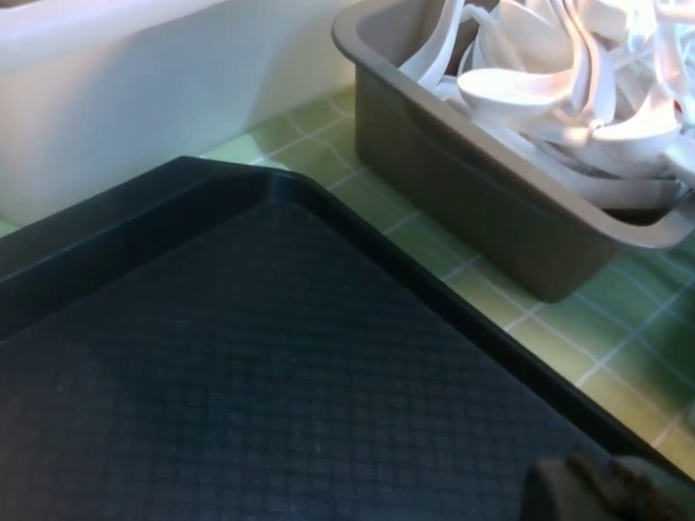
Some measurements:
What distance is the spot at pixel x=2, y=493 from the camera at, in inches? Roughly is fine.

Looks like 14 inches.

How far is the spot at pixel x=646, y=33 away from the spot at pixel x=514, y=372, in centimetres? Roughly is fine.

~20 centimetres

